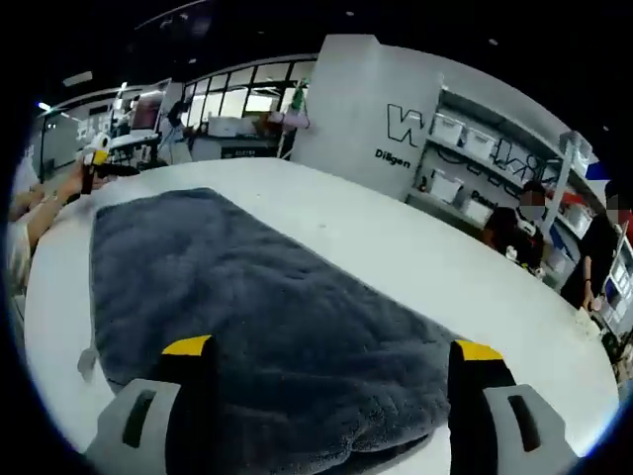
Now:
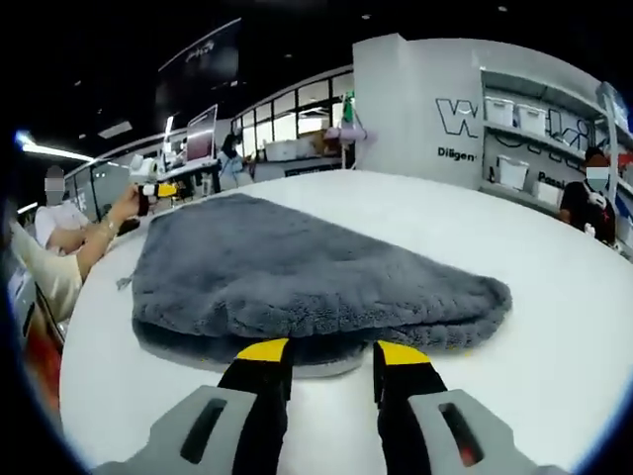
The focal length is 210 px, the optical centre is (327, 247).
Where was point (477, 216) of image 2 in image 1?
[382, 225]
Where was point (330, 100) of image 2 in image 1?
[285, 82]
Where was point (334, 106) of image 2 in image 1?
[287, 90]
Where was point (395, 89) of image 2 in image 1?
[351, 87]
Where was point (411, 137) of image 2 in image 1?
[353, 134]
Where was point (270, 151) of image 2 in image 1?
[213, 126]
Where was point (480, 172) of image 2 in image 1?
[411, 180]
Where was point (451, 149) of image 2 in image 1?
[389, 153]
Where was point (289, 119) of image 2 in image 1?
[240, 94]
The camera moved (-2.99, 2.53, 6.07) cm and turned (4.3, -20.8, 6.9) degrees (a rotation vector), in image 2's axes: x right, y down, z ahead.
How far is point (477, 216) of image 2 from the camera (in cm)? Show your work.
Same point in image 1: (382, 225)
Lens distortion: too large to triangulate
Estimated depth ≈ 39.8 cm
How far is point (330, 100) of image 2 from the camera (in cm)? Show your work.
Same point in image 1: (285, 82)
Lens distortion: too large to triangulate
Estimated depth ≈ 335.7 cm
